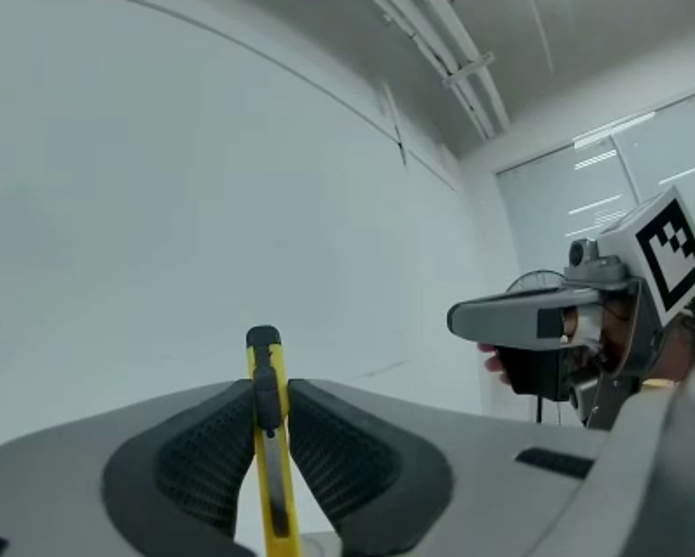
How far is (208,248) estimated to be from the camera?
19.05 inches

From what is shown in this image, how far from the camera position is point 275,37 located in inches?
31.67

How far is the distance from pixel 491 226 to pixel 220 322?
2.42m

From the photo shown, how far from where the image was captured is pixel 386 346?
936 mm

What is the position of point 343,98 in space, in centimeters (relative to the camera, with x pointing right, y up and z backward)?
(1.9, 77.4, -101.2)

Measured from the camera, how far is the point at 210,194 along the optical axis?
499mm

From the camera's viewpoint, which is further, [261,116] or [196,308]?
[261,116]

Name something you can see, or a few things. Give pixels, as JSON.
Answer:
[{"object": "yellow utility knife", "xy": [268, 454]}]

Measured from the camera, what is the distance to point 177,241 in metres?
0.43

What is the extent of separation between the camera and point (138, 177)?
1.235ft

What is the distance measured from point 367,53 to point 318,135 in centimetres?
124.6

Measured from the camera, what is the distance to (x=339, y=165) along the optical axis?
2.936 ft

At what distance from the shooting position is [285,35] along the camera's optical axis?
86.7cm

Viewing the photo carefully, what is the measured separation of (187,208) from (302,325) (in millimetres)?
394

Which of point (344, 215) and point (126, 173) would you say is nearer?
point (126, 173)

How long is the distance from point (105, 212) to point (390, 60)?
7.255 feet

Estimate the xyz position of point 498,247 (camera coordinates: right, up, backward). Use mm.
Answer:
(1311, 247, -2254)

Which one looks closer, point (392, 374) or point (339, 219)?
point (339, 219)
